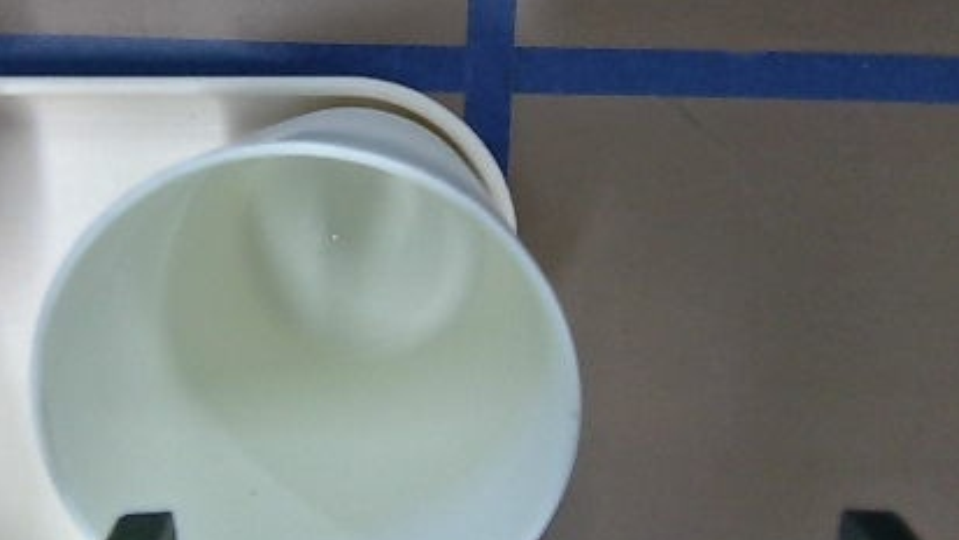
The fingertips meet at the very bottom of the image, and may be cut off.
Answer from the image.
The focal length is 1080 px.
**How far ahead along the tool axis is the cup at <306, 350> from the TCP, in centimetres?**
7.8

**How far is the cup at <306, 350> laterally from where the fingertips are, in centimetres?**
4.1 to the left

